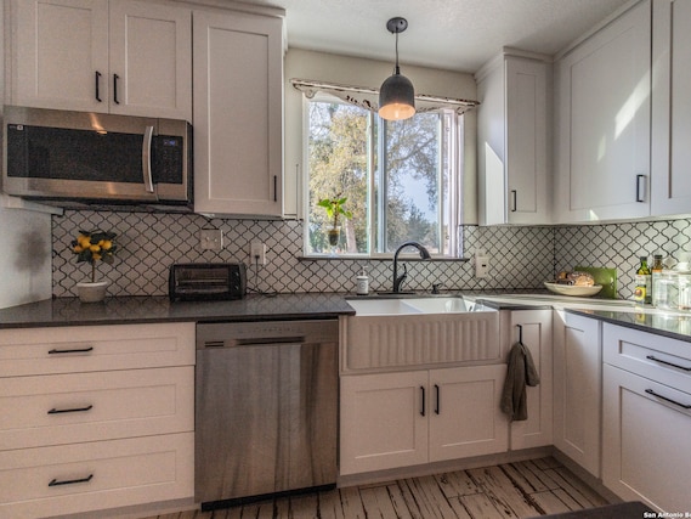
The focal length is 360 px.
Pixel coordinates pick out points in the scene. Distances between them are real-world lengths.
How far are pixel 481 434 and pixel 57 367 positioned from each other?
197 cm

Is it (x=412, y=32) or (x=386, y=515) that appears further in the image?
(x=412, y=32)

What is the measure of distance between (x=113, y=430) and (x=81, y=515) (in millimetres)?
393

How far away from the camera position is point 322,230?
2.43 metres

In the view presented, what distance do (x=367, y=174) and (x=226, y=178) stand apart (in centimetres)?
100

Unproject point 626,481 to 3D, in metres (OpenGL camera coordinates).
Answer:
(1.21, -0.96, -1.48)

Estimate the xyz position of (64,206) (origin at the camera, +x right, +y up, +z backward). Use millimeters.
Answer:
(-1481, 283, -1943)

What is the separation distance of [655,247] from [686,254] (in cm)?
17

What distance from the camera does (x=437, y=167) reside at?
2.61 meters

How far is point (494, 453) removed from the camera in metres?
1.91

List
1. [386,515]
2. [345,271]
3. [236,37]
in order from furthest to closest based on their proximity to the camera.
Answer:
1. [345,271]
2. [236,37]
3. [386,515]

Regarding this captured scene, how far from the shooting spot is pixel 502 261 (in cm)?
257

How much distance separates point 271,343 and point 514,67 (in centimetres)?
222

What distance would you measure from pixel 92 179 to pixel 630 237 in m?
2.94

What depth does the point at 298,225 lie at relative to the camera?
2315 mm

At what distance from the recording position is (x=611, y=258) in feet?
7.22

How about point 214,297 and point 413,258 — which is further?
point 413,258

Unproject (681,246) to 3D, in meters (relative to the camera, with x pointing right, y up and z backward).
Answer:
(1.78, 0.07, -1.81)

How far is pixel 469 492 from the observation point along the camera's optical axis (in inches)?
67.3

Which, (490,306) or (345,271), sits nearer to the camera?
(490,306)

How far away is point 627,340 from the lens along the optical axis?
1479 millimetres

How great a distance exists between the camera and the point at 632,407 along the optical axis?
1457 millimetres

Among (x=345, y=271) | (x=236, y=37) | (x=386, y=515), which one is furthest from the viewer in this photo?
(x=345, y=271)
